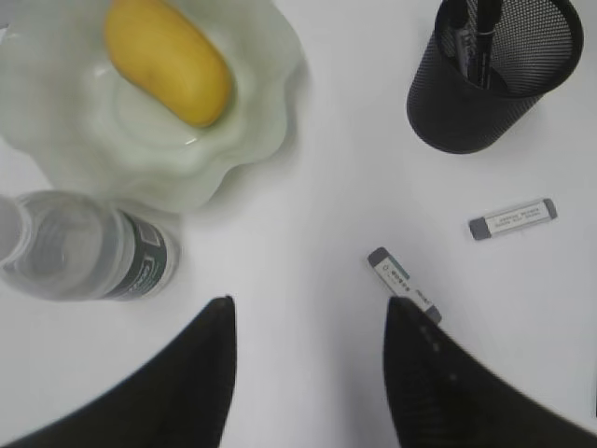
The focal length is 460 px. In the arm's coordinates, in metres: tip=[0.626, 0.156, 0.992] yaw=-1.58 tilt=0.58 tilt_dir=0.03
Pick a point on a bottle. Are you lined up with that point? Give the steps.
Bottle: pixel (69, 246)
Going straight down, the gripper lands at: (311, 313)
Offset right in the picture: about -0.116 m
Offset up in the picture: about 0.033 m
Picture right, in the arm's axes = (cos(yaw), sin(yaw)) = (cos(-1.58), sin(-1.58)) = (-0.009, -1.000)
Picture up, in the arm's axes = (-sin(yaw), cos(yaw)) = (1.000, -0.009)
Move = offset right * picture right + offset up * picture up = -0.116 * (-0.009, -1.000) + 0.033 * (1.000, -0.009) = (0.034, 0.116) m
Goal = tip + move = (0.626, 0.156) + (0.034, 0.116) = (0.660, 0.272) m
Length of the move = sqrt(0.034^2 + 0.116^2) = 0.121 m
Lined up (within 0.02 m)? 0.121 >= 0.02, so no
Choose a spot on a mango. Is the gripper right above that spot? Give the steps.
Mango: pixel (159, 50)
Going straight down, the gripper lands at: (311, 313)
Offset right in the picture: about -0.105 m
Offset up in the picture: about 0.177 m
Picture right, in the arm's axes = (cos(yaw), sin(yaw)) = (cos(-1.58), sin(-1.58)) = (-0.009, -1.000)
Picture up, in the arm's axes = (-sin(yaw), cos(yaw)) = (1.000, -0.009)
Move = offset right * picture right + offset up * picture up = -0.105 * (-0.009, -1.000) + 0.177 * (1.000, -0.009) = (0.178, 0.103) m
Goal = tip + move = (0.626, 0.156) + (0.178, 0.103) = (0.804, 0.259) m
Length of the move = sqrt(0.178^2 + 0.103^2) = 0.206 m
Lined up (within 0.02 m)? 0.206 >= 0.02, so no
